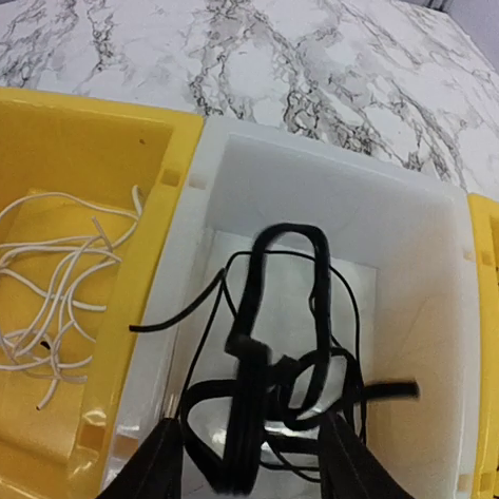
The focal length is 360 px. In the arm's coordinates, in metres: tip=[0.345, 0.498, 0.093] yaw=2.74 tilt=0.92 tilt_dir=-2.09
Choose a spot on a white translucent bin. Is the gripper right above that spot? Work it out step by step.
White translucent bin: pixel (396, 226)
Spot straight below the gripper: (227, 427)
Gap right in the image ≈ 0.073 m
Gap up in the image ≈ 0.084 m
Image right, in the arm's axes = (cos(yaw), sin(yaw)) = (cos(2.74), sin(2.74)) = (-0.920, 0.391)
Image up, in the arm's axes = (-sin(yaw), cos(yaw)) = (-0.391, -0.920)
Move = gap right × image right + gap up × image up = 0.073 × (-0.920, 0.391) + 0.084 × (-0.391, -0.920) = (-0.100, -0.049) m
Target = tip + move = (0.345, 0.498) + (-0.100, -0.049) = (0.245, 0.449) m
Distance to move = √((-0.100)² + (-0.049)²) = 0.111 m
Lined up (within 0.02 m)? 0.111 ≥ 0.02, so no
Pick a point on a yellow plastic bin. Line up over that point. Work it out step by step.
Yellow plastic bin: pixel (14, 142)
Spot straight below the gripper: (227, 427)
Gap right in the image ≈ -0.116 m
Gap up in the image ≈ 0.124 m
Image right, in the arm's axes = (cos(yaw), sin(yaw)) = (cos(2.74), sin(2.74)) = (-0.920, 0.391)
Image up, in the arm's axes = (-sin(yaw), cos(yaw)) = (-0.391, -0.920)
Move = gap right × image right + gap up × image up = -0.116 × (-0.920, 0.391) + 0.124 × (-0.391, -0.920) = (0.058, -0.159) m
Target = tip + move = (0.345, 0.498) + (0.058, -0.159) = (0.403, 0.339) m
Distance to move = √(0.058² + (-0.159)²) = 0.169 m
Lined up already (within 0.02 m)? 0.169 ≥ 0.02, so no
